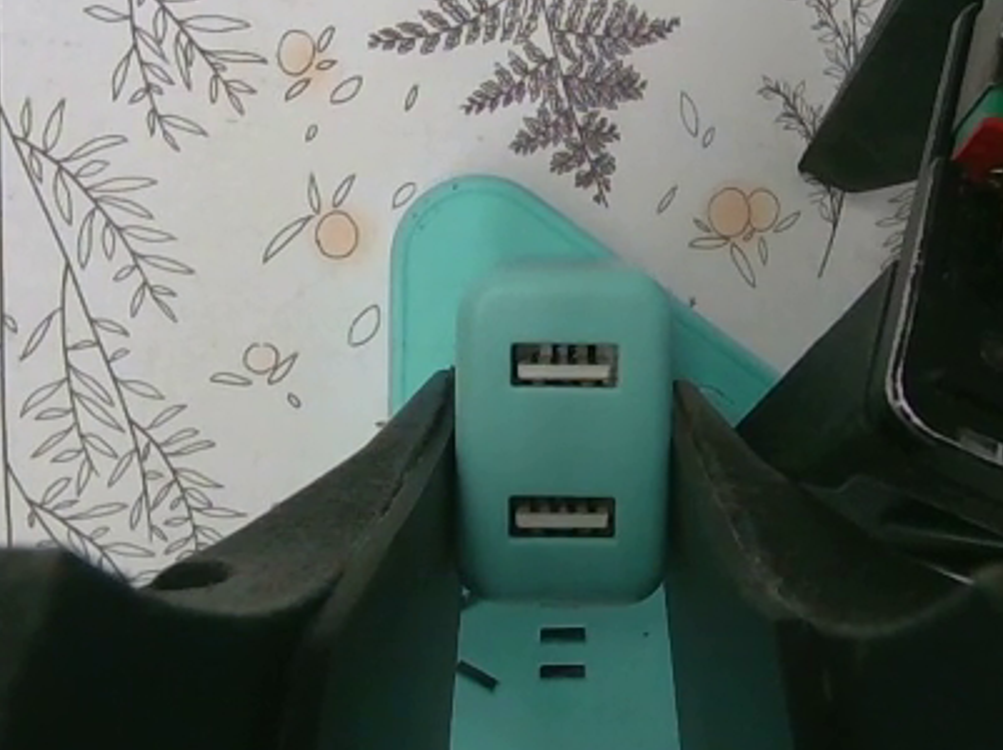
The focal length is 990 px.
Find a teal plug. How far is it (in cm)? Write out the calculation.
Position in the image: (564, 491)
Edges: (564, 261), (564, 601)
Span in the image = 601 - 261 = 340 px
Real span ~ 4.0 cm
Distance = focal length * real span / span in the image = 990 * 4.0 / 340 = 11.6 cm
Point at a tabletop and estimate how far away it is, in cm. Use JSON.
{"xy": [73, 53], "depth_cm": 17.0}
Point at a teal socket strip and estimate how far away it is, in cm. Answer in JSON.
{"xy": [574, 728], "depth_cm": 16.2}
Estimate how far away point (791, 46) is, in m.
0.209
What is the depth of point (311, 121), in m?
0.182
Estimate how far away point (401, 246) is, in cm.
16.0
